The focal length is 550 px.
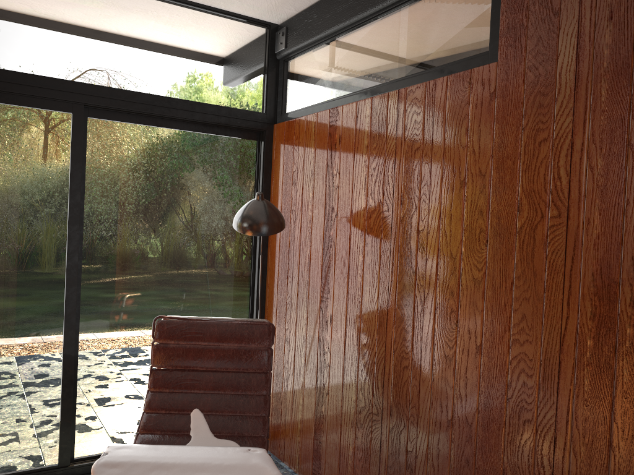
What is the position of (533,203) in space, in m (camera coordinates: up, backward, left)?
(0.11, -1.79, -0.70)

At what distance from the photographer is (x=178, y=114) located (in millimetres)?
3046

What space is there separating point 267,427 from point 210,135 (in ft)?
5.51

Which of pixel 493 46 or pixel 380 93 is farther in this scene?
pixel 380 93

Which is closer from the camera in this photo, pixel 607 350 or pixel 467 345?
pixel 607 350

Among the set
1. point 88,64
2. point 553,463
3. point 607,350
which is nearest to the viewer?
point 607,350

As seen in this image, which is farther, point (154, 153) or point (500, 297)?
point (154, 153)

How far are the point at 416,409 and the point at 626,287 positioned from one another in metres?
1.00

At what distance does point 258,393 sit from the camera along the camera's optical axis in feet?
8.50

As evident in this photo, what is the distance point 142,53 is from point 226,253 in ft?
3.97

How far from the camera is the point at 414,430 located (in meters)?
2.23

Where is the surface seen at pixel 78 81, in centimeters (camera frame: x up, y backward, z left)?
(79, -277, 120)

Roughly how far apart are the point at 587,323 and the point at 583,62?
780mm

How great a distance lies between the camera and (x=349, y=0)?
2.70 metres

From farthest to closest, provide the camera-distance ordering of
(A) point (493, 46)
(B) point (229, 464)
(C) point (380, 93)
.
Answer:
(C) point (380, 93)
(A) point (493, 46)
(B) point (229, 464)

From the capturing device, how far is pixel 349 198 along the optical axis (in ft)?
8.73

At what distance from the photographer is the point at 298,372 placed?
3024 mm

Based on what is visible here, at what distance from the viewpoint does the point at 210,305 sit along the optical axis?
3260 millimetres

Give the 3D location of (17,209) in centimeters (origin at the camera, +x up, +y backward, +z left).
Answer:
(14, -267, 145)

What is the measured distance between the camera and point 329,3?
2863mm

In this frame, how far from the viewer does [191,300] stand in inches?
126

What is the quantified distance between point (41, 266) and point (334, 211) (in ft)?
4.87

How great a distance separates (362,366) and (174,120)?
171cm
